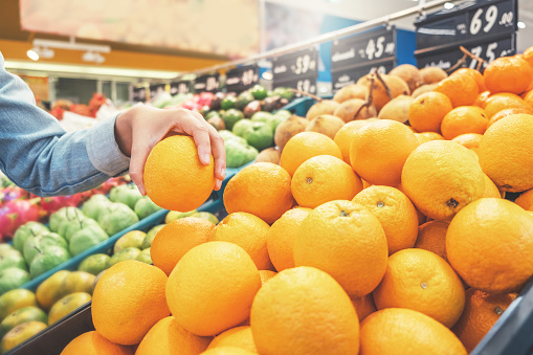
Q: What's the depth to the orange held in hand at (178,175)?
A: 45.1 centimeters.
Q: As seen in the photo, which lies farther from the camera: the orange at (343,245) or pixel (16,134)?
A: Pixel (16,134).
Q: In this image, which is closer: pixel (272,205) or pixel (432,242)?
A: Pixel (432,242).
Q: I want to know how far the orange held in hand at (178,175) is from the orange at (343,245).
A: 17.8 centimeters.
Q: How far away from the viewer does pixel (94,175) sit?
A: 56.3 centimeters.
